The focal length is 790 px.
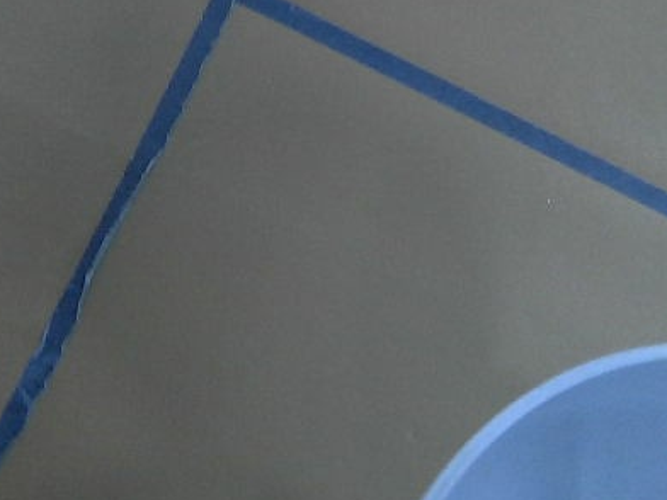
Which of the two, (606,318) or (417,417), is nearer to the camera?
(417,417)

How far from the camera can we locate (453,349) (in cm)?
32.1

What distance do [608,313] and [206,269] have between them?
169 millimetres

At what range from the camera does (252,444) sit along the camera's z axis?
0.300 metres

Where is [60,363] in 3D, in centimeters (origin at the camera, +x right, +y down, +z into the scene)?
(-10.2, 4.2, 29.1)

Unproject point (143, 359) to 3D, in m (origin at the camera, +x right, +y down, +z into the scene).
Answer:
(-0.072, 0.042, 0.297)

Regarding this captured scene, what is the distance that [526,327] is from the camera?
328 mm

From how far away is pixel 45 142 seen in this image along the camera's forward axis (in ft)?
0.989

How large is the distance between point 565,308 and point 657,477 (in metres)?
0.134

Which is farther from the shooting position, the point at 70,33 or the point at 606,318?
the point at 606,318

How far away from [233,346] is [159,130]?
0.294 feet

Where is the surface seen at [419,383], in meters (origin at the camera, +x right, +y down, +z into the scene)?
(0.034, 0.054, 0.316)

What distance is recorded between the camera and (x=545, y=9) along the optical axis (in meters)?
0.351

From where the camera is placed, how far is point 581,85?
13.73 inches

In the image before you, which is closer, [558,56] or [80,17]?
[80,17]

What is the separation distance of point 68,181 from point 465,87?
0.545 ft

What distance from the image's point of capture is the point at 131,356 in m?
0.296

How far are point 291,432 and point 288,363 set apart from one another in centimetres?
2.7

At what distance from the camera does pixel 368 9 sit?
0.335m

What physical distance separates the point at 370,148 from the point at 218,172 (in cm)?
6.3

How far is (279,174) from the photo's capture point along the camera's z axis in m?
0.318
